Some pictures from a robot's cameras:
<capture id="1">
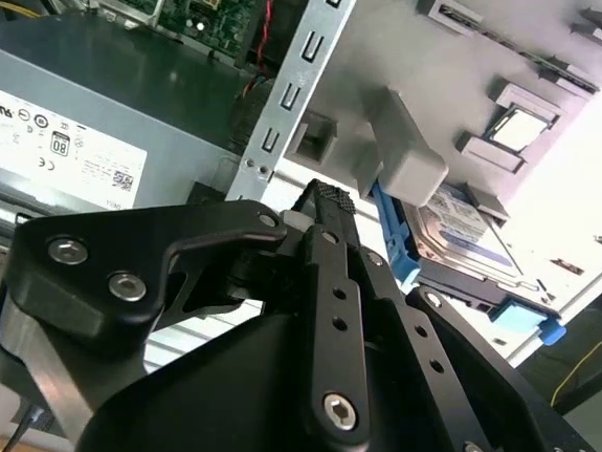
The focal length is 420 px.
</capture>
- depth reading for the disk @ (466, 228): 30.5 cm.
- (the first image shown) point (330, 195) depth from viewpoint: 15.8 cm.
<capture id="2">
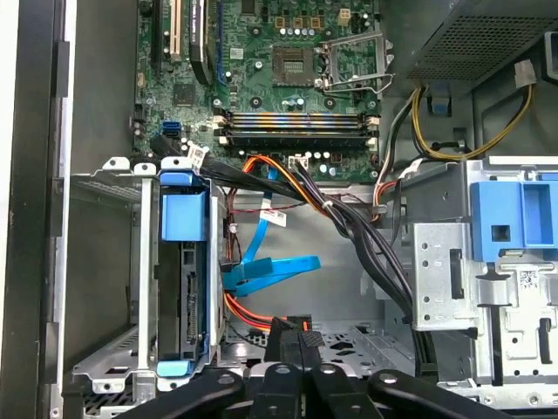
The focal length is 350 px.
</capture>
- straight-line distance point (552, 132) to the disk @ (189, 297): 28.8 cm.
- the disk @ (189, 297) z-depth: 19.8 cm.
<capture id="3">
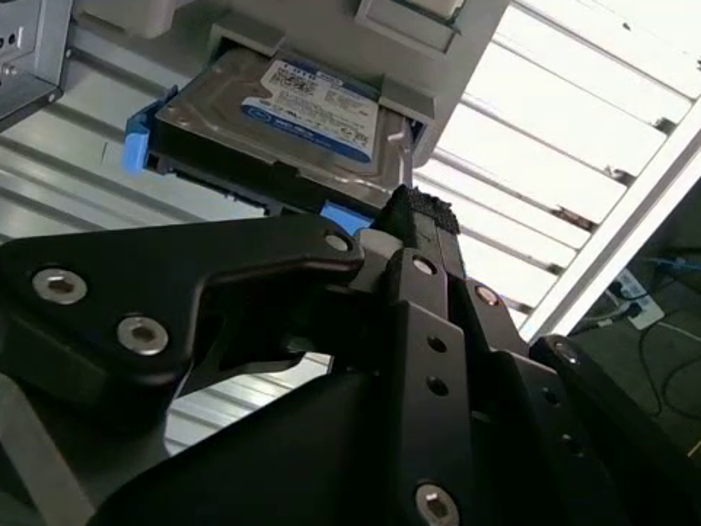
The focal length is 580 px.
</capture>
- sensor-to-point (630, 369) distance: 150.0 cm.
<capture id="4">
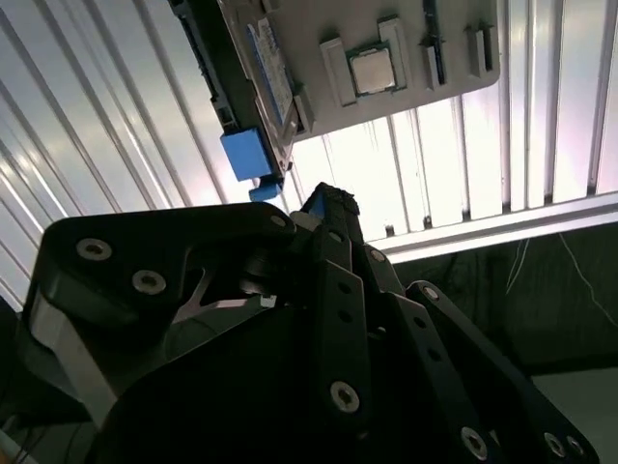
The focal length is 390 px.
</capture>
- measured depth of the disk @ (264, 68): 22.5 cm.
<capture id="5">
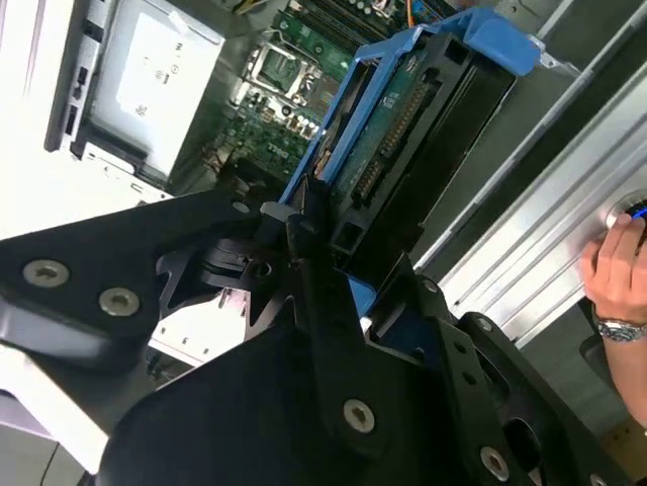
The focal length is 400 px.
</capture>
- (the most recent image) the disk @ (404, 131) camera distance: 11.4 cm.
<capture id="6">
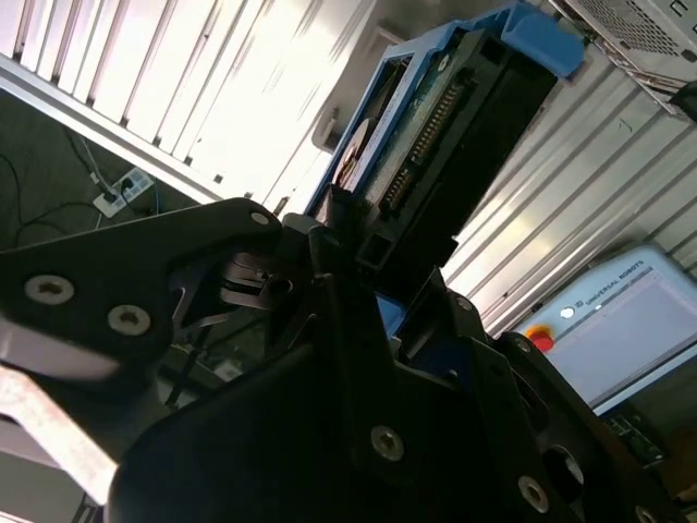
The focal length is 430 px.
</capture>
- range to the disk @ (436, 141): 11.3 cm.
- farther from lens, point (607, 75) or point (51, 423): Point (607, 75).
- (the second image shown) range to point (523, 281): 19.7 cm.
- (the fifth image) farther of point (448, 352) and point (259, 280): Point (259, 280).
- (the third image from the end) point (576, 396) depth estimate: 160.0 cm.
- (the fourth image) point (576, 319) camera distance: 154.8 cm.
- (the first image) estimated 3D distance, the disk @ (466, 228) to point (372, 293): 22.1 cm.
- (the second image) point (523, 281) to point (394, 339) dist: 14.4 cm.
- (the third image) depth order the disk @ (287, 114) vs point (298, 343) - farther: The disk @ (287, 114).
